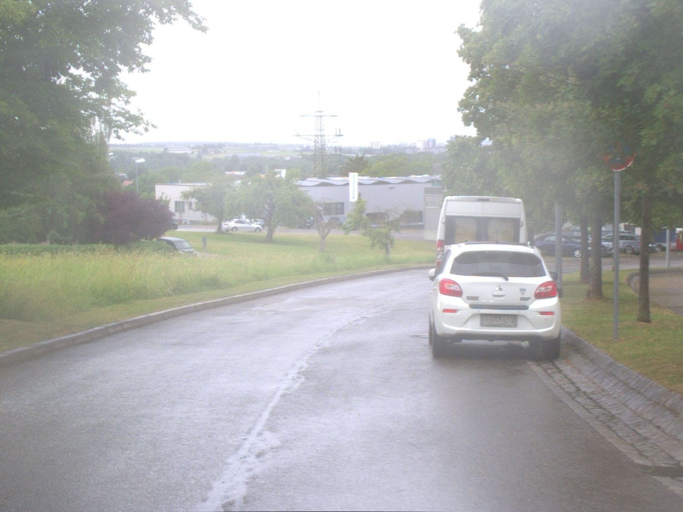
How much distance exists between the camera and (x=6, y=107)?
56.6ft

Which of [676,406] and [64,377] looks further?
[64,377]

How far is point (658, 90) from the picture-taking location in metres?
12.4

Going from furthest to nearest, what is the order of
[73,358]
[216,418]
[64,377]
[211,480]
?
[73,358], [64,377], [216,418], [211,480]

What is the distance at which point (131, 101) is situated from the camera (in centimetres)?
2388

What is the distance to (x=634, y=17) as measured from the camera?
11.8 m

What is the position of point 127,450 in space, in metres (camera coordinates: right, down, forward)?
(-1.53, 1.39, 10.48)

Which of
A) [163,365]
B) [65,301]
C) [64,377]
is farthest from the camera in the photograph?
[65,301]

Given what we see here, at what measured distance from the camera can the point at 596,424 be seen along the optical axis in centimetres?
1237

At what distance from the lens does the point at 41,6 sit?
16.2 m

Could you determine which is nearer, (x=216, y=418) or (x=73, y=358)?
(x=216, y=418)

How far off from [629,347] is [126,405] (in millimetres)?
7171

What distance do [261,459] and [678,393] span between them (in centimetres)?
459

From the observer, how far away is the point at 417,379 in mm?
15827

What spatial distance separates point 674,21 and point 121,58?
1205 centimetres

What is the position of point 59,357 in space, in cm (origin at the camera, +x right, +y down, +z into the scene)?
(-353, 127, 1829)

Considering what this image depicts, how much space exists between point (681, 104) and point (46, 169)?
11233mm

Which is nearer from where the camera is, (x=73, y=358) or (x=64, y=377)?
(x=64, y=377)

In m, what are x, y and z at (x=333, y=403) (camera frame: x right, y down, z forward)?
(-0.08, 1.38, 13.80)

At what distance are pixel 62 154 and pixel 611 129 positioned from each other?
357 inches

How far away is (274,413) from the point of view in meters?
12.9

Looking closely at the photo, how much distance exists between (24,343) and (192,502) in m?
10.6

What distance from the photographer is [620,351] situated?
56.6 ft
